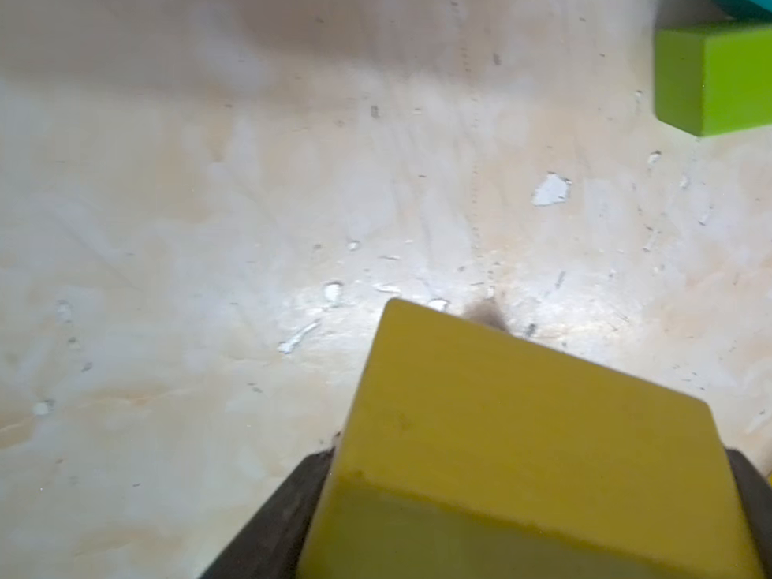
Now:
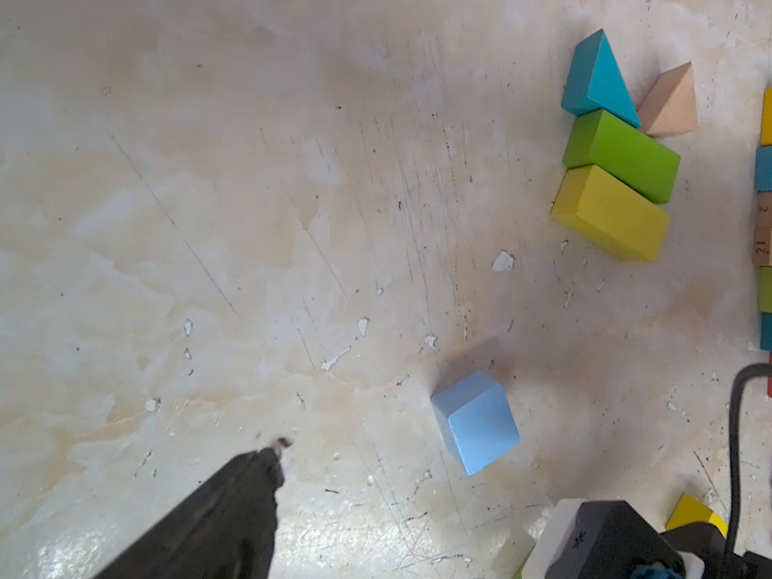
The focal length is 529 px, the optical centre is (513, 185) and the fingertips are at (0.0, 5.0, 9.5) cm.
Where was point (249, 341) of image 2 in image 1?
[163, 324]
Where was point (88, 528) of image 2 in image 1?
[6, 540]
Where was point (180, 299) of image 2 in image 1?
[41, 274]
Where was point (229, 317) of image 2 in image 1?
[125, 294]
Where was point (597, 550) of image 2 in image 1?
out of view
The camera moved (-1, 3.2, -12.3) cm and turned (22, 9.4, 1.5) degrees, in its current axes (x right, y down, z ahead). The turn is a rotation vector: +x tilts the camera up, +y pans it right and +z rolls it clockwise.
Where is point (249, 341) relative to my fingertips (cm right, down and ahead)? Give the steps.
Same point in image 1: (163, 324)
Lens distortion: small
With the camera's turn undone = (163, 324) rotated by (-22, -9.4, -1.5) degrees = (-79, 644)
Disparity in x = -79 − 249 = -328 px
Pixels from centre = -79 − 513 = -592 px
Depth = (focal length × move right − pixels from centre × move ahead) / disparity = (529 × (-1) − (-592) × (-12.3)) / (-328) = (-529 − 7281.6) / (-328) = -7810.6 / (-328) = 23.8 cm
Right of the camera ≈ -11.9 cm
Down from the camera ≈ 6.6 cm
Offset = (right, down, depth) − fingertips = (-11.9, 6.6, 23.8) − (0.0, 5.0, 9.5) = (-11.9, 1.6, 14.3) cm
If I closed now, would that point be between the fingertips? no
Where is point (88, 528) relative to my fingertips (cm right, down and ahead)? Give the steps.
Same point in image 1: (6, 540)
Lens distortion: small
With the camera's turn undone = (6, 540) rotated by (-22, -9.4, -1.5) degrees = (-593, 1218)
Disparity in y = 1218 − 528 = 690 px
Pixels from centre = 1218 − 185 = 1033 px
Depth = (focal length × move down − pixels from centre × move ahead) / disparity = (529 × 3.2 − 1033 × (-12.3)) / 690 = (1692.8 − (-12705.9)) / 690 = 14398.7 / 690 = 20.9 cm
Right of the camera ≈ -16.8 cm
Down from the camera ≈ 12.7 cm
Offset = (right, down, depth) − fingertips = (-16.8, 12.7, 20.9) − (0.0, 5.0, 9.5) = (-16.8, 7.7, 11.4) cm
If I closed now, would that point be between the fingertips? no
